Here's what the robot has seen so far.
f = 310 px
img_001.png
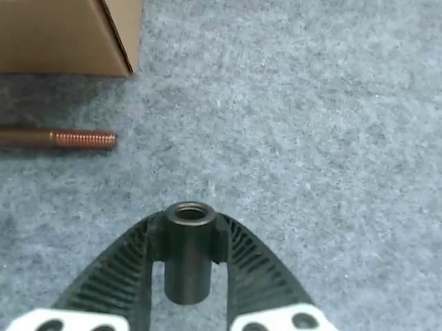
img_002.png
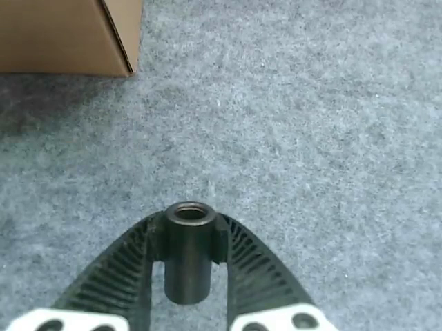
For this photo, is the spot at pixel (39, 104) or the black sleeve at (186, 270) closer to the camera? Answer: black sleeve at (186, 270)
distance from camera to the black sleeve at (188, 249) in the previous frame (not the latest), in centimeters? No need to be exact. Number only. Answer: 11
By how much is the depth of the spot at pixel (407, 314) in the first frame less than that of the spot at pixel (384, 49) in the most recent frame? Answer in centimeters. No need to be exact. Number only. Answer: 3
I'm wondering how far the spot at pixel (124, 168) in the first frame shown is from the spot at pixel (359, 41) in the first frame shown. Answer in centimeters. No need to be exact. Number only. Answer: 14
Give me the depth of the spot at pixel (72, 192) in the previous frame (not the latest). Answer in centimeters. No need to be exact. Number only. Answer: 15
